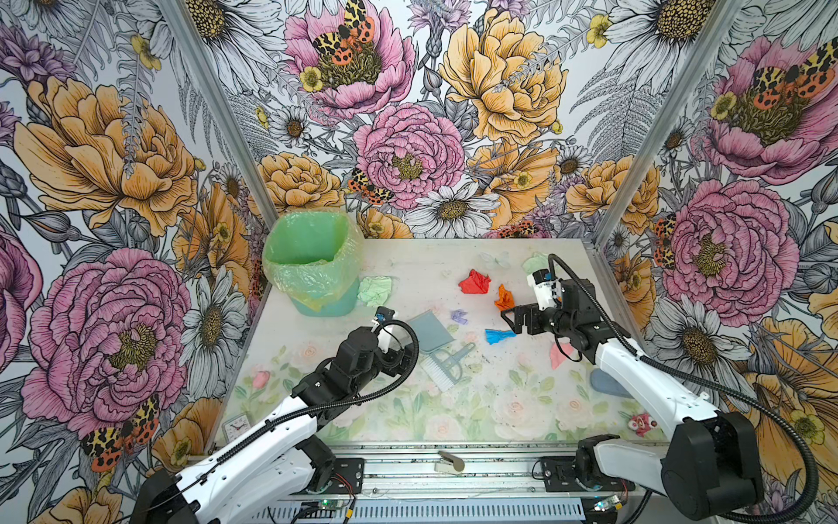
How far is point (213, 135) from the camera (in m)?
0.867
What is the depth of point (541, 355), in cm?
95.4
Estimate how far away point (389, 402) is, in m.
0.862
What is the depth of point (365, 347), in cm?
58.4
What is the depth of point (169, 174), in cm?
71.3
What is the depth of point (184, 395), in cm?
75.8
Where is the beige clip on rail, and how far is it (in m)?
(451, 463), 0.754 m
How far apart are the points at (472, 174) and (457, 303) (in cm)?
41.3
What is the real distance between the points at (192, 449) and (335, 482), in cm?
36.1
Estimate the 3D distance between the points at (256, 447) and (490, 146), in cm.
91.6
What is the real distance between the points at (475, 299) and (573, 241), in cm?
48.9
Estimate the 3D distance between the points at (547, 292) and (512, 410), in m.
0.325
